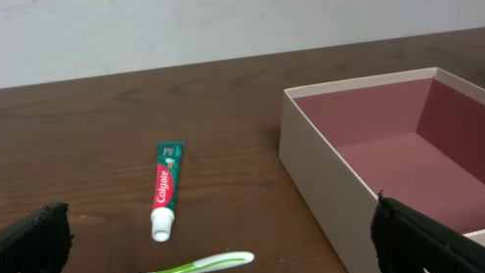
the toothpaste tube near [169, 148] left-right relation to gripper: Left
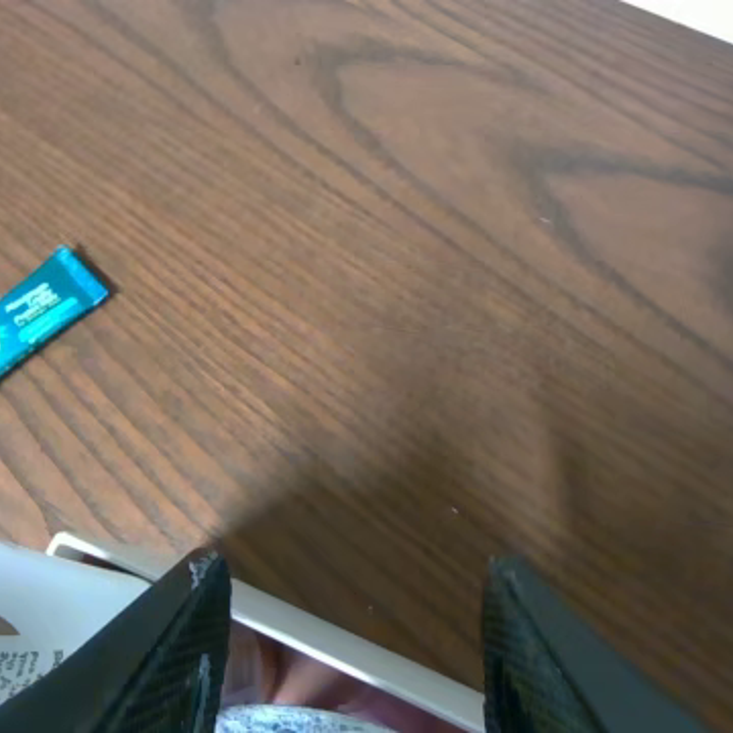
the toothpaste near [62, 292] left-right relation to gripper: Left
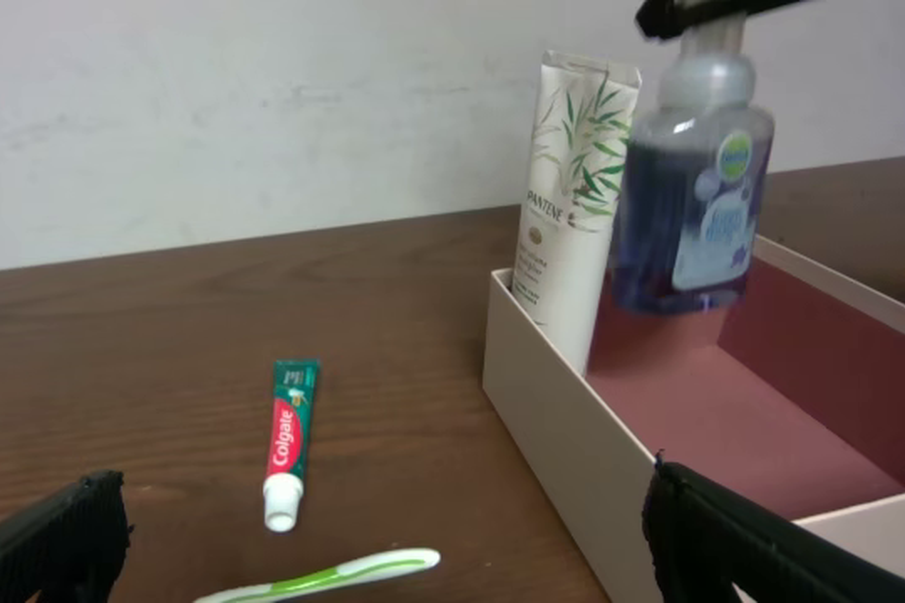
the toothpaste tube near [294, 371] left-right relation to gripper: Left
